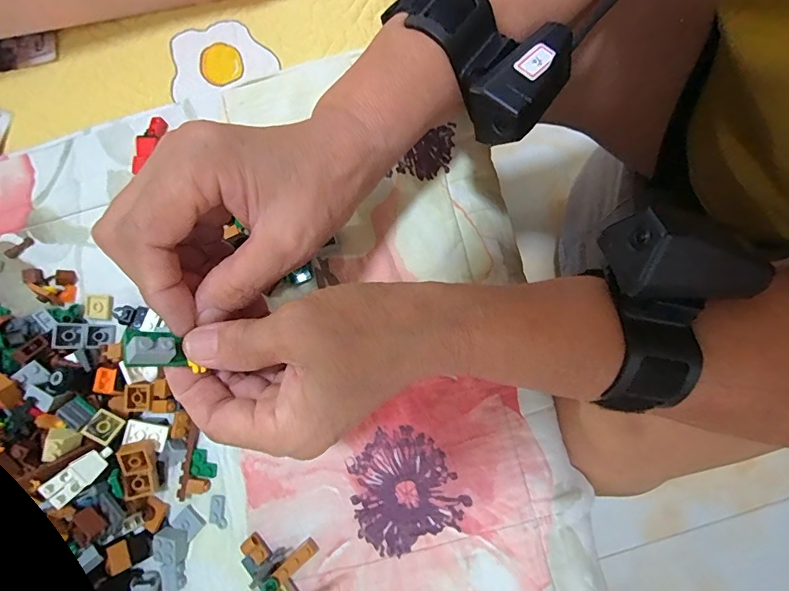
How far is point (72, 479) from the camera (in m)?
0.236
